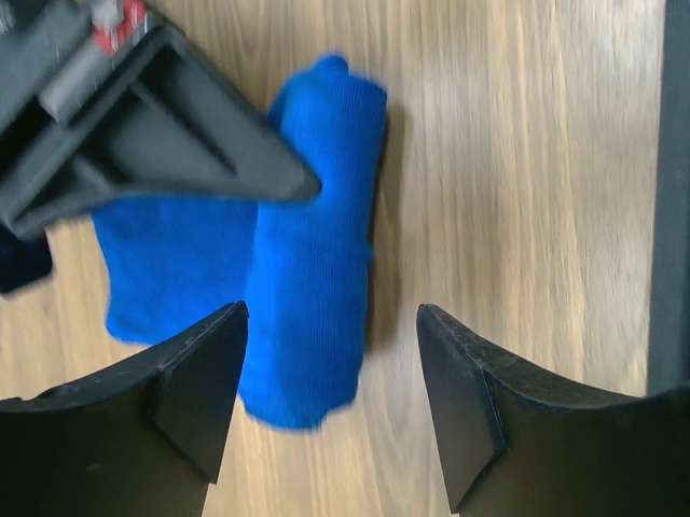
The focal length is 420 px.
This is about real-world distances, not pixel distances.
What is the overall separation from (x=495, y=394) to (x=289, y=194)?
0.412 ft

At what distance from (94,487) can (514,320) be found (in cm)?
17.2

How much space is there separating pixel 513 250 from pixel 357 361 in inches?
3.39

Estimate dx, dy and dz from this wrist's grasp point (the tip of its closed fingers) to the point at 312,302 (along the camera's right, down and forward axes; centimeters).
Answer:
(-0.9, 0.0, 3.0)

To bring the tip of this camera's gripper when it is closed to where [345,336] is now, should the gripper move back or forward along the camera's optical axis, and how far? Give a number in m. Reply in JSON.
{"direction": "forward", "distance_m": 0.037}

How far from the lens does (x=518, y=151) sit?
181mm

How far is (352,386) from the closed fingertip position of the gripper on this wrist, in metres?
0.057

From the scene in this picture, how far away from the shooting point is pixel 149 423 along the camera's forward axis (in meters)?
0.078

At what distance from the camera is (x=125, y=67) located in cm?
15.1

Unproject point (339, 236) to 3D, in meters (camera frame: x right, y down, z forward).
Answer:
(-0.004, -0.012, 0.181)

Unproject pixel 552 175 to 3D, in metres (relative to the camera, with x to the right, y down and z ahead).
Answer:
(0.087, -0.038, 0.178)

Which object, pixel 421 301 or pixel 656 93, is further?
pixel 421 301

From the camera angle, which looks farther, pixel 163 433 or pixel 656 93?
pixel 656 93

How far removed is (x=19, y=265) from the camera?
203 mm

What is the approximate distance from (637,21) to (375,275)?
0.488 ft

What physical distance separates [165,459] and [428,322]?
3.14 inches

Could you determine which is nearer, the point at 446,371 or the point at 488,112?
the point at 446,371

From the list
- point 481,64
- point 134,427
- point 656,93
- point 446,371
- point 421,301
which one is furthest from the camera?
point 421,301

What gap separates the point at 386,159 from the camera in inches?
8.07

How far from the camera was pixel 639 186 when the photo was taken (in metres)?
0.166

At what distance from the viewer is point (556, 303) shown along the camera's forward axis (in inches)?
7.25

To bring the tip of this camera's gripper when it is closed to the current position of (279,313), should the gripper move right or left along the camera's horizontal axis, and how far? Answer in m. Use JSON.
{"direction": "left", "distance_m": 0.023}

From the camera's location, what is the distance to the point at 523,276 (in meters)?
0.188

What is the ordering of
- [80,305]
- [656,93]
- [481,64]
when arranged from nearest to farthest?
[656,93]
[481,64]
[80,305]

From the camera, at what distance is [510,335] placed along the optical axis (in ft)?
0.636

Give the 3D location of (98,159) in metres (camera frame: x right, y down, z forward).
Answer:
(-0.100, -0.042, 0.168)
